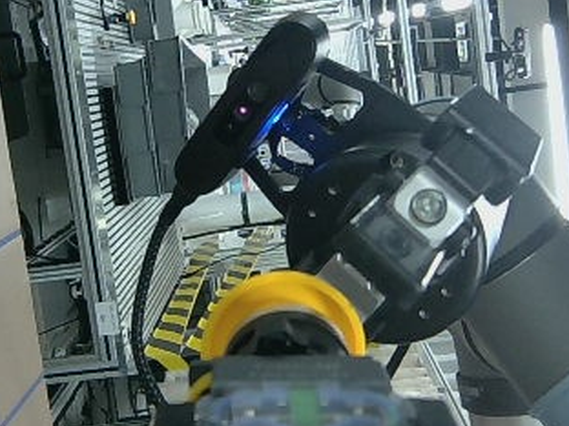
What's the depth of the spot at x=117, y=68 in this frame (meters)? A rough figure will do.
Approximately 2.10 m.

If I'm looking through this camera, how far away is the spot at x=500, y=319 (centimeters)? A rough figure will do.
Approximately 42 cm.

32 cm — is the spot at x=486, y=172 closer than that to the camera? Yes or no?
Yes.

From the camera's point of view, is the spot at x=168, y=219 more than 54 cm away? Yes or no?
No.

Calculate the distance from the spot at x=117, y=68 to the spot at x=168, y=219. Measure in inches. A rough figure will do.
Approximately 70 in.

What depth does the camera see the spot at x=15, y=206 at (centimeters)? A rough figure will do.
Approximately 133 cm.

